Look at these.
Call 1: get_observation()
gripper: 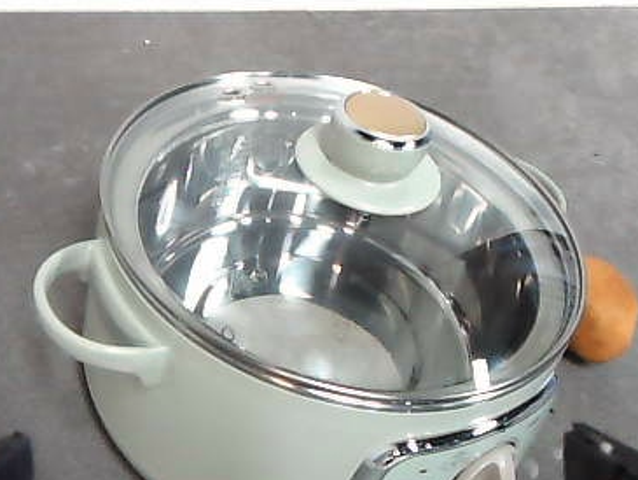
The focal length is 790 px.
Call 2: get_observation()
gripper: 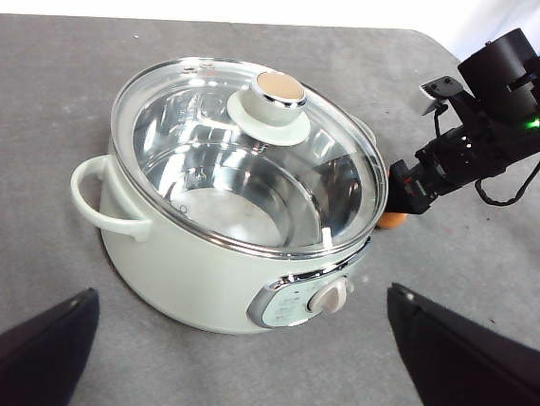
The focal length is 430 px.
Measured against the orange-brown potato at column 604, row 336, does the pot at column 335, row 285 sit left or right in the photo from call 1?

left

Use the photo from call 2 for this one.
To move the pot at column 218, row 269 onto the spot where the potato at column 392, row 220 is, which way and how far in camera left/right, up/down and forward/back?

right: 7.9 inches, up: 1.2 inches, forward: 9.1 inches

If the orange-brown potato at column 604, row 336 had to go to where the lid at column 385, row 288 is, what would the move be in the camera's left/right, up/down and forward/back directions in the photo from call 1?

left: 6.0 inches, up: 1.3 inches, back: 1.8 inches

